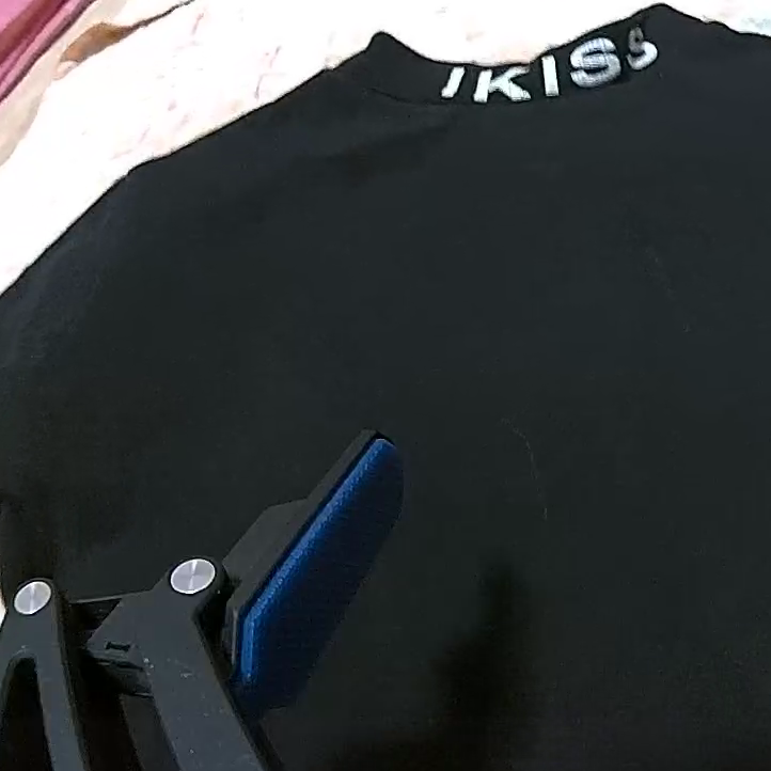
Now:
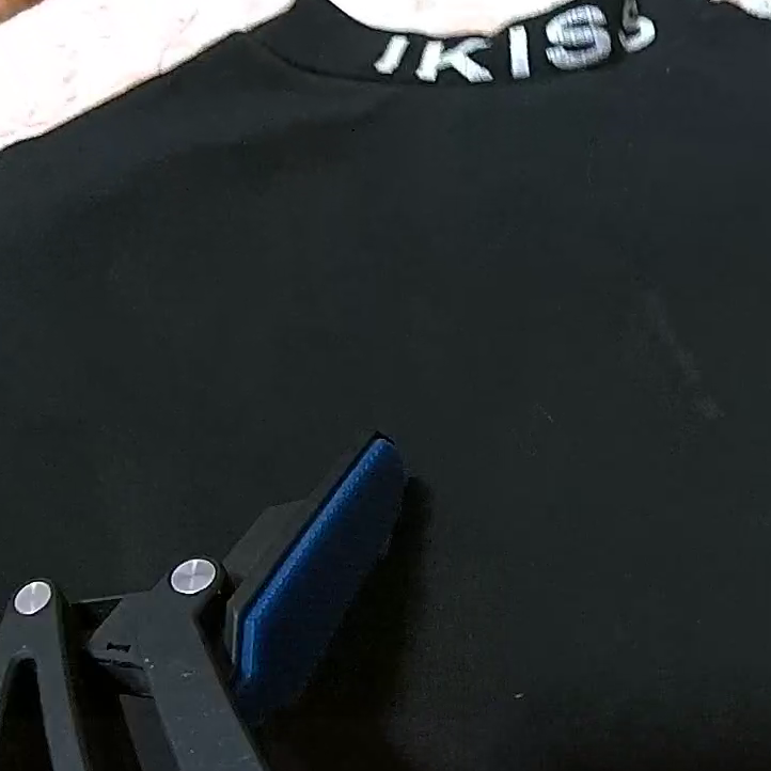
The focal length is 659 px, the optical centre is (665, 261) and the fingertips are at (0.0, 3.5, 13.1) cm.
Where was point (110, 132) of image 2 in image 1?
[226, 151]
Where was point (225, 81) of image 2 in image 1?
[320, 106]
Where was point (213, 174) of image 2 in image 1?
[323, 180]
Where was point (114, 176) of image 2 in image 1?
[241, 184]
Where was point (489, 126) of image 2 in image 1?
[530, 137]
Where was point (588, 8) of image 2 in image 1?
[601, 39]
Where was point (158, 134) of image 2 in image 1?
[268, 149]
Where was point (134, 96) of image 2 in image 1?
[244, 121]
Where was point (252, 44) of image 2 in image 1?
[339, 77]
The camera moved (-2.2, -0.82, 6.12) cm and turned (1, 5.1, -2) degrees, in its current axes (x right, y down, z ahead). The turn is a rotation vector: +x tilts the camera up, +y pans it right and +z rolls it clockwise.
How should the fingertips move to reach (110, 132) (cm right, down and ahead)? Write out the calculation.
In image 1: (226, 151)
Lens distortion: too large to triangulate
Depth ≈ 14.8 cm
Right of the camera ≈ -17.4 cm
Down from the camera ≈ -4.0 cm
From the fingertips = (right, down, depth) - fingertips = (-17.4, -4.0, 14.8) - (0.0, 3.5, 13.1) = (-17.4, -7.5, 1.7) cm
If I closed now, would that point be between the fingertips? no
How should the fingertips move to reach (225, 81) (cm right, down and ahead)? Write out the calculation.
In image 1: (320, 106)
Lens distortion: too large to triangulate
Depth ≈ 16.7 cm
Right of the camera ≈ -13.8 cm
Down from the camera ≈ -5.6 cm
From the fingertips = (right, down, depth) - fingertips = (-13.8, -5.6, 16.7) - (0.0, 3.5, 13.1) = (-13.8, -9.1, 3.6) cm
If I closed now, would that point be between the fingertips? no
